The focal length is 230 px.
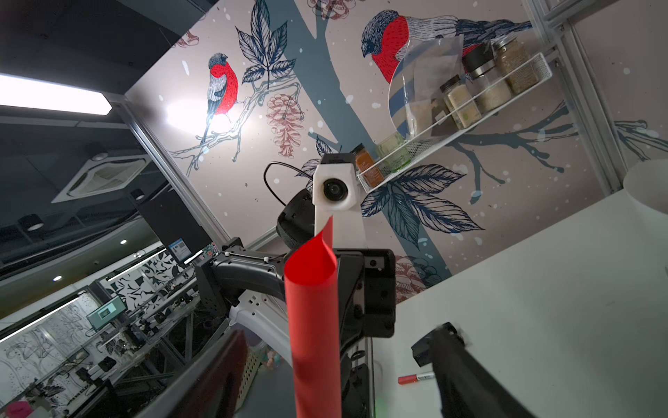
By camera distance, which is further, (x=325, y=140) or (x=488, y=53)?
(x=325, y=140)

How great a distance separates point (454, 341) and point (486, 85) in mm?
608

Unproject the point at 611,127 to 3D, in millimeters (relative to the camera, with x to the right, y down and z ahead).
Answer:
(670, -179, 566)

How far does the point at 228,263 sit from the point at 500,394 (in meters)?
0.401

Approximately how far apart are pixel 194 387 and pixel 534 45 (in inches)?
32.93

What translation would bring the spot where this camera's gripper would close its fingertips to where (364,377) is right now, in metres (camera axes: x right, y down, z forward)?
(0.067, 0.321, 0.453)

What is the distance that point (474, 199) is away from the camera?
2.234ft

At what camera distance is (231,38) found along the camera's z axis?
0.652 m

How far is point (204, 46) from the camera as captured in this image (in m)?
0.660

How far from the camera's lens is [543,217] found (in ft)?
2.183

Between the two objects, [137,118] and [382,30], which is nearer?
[382,30]

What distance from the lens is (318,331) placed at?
76mm

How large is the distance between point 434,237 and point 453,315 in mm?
228

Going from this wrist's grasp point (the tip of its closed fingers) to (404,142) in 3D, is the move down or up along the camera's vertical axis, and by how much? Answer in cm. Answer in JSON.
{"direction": "up", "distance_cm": 19.3}

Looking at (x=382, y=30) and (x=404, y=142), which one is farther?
(x=382, y=30)

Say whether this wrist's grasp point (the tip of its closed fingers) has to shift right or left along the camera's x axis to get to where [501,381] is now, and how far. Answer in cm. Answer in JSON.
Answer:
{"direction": "right", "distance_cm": 27.7}

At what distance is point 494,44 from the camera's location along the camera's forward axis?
524 millimetres

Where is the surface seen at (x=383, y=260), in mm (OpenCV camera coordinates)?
(43, 45, 210)

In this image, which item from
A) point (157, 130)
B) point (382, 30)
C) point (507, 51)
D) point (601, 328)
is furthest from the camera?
point (157, 130)

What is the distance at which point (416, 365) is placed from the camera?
50.4 centimetres

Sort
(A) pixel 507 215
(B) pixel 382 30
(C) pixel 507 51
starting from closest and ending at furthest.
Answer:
(C) pixel 507 51 < (B) pixel 382 30 < (A) pixel 507 215

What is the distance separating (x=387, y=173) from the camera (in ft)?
1.924

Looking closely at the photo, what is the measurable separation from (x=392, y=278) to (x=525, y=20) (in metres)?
0.723

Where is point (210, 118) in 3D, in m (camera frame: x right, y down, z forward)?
(-0.376, -0.248, 0.706)

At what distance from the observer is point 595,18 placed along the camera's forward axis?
485 mm

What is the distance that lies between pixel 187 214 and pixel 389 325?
88.0cm

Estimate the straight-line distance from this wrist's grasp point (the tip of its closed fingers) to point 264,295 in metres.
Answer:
0.391
